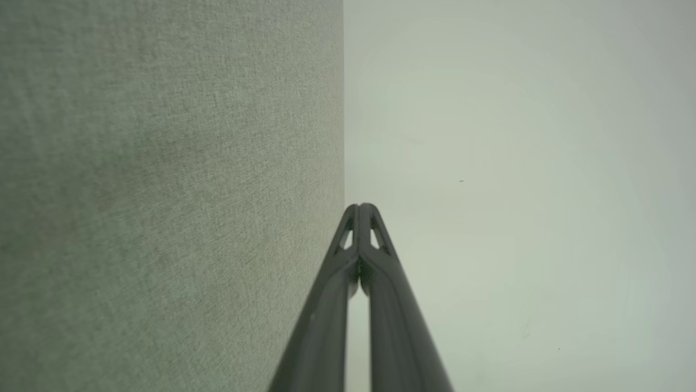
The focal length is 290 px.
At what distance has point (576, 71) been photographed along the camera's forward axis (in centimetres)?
33.5

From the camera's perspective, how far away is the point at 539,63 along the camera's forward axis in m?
0.34

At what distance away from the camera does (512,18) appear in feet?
1.10

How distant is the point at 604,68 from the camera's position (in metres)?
0.33

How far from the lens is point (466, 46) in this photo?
35.3 cm

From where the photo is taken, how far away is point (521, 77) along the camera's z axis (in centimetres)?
34.3
